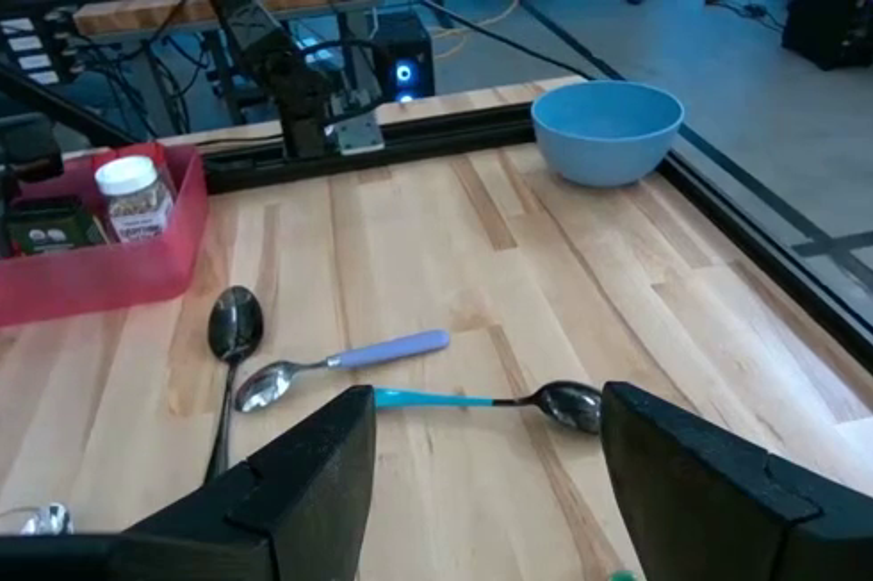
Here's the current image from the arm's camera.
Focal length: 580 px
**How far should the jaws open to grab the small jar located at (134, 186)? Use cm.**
5.0

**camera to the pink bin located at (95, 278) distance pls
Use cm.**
48.2

